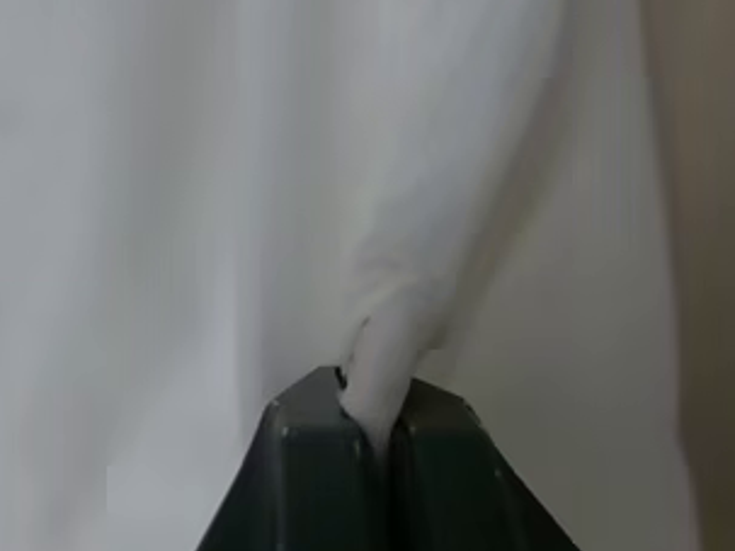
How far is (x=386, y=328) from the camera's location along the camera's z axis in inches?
3.40

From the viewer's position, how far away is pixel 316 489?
68 mm

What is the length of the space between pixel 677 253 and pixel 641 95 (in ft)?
0.068

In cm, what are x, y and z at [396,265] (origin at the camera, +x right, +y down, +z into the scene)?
(0.3, -0.1, 10.1)

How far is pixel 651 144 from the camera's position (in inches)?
4.98

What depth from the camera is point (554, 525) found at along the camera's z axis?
69mm

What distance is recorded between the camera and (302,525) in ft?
0.214

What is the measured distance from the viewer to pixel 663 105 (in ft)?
0.425

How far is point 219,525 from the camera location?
6.7 cm

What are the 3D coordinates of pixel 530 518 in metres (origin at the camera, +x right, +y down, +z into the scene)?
(0.011, 0.017, 0.068)

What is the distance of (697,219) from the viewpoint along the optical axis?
0.128 meters

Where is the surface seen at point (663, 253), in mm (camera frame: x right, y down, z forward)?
(36, -2, 124)

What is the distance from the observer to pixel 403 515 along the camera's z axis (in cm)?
6.9
